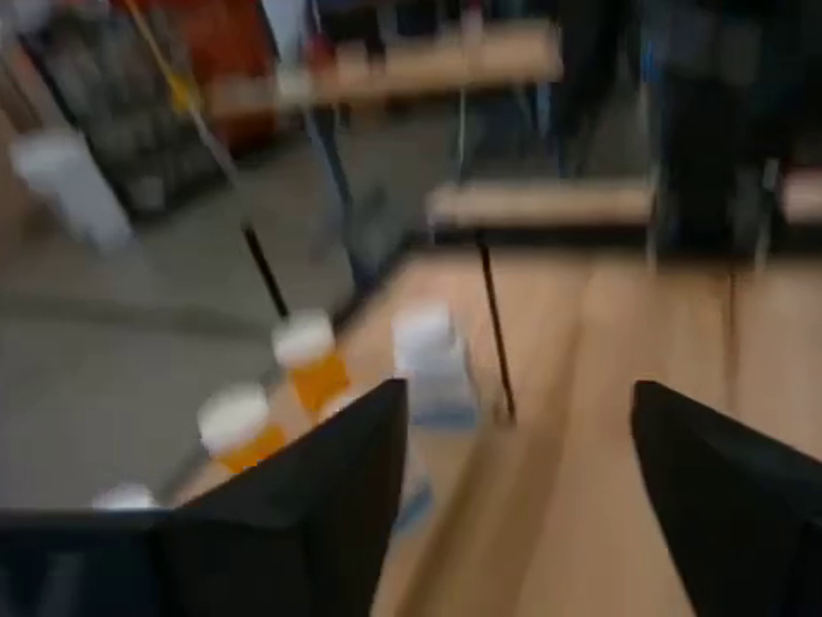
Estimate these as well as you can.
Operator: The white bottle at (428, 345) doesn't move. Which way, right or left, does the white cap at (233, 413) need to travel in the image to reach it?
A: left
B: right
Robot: B: right
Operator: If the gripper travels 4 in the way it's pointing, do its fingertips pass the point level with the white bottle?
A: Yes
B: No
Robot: B: No
